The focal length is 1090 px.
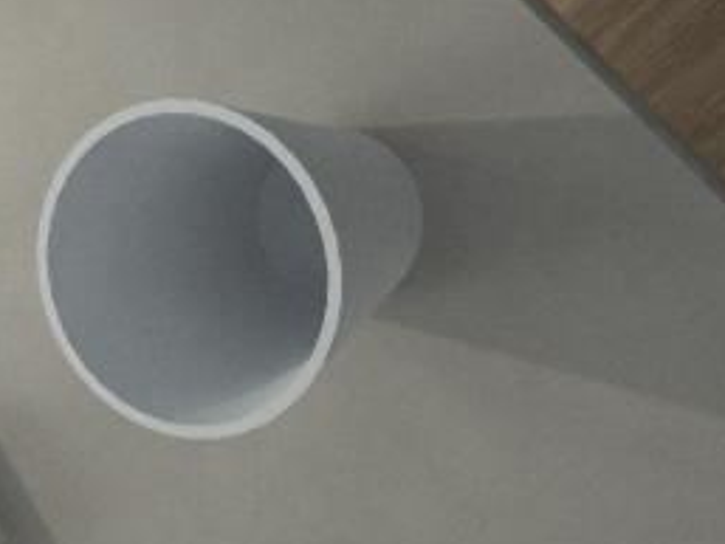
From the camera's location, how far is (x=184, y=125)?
0.883 feet

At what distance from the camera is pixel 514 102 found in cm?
32.6

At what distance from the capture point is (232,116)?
24.0 cm

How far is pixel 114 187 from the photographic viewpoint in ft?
0.910

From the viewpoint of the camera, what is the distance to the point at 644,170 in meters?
0.318

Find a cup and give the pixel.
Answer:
(218, 257)
